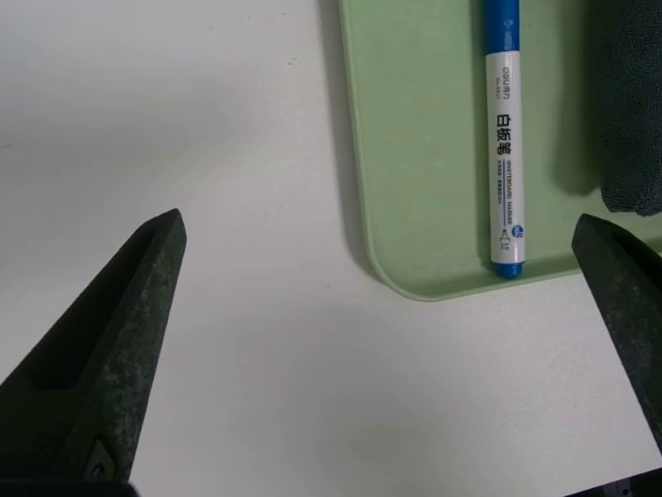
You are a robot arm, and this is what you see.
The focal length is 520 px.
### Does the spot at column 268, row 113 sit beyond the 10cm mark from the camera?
yes

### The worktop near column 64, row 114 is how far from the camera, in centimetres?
21.5cm

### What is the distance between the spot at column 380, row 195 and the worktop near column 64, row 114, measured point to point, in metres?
0.141m

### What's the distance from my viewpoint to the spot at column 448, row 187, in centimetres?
25.5cm

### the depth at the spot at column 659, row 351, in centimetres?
9.1cm

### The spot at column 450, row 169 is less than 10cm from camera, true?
no

